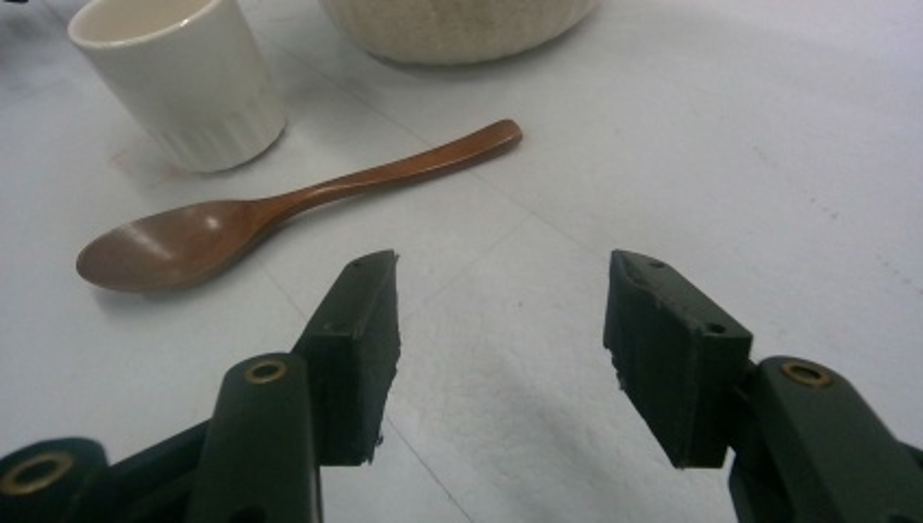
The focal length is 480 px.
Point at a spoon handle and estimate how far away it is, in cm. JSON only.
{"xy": [490, 140], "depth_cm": 21.0}
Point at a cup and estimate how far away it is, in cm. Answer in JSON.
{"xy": [170, 51], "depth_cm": 17.7}
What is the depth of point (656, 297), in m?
0.08
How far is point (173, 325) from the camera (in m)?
0.18
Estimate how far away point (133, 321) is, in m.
0.18
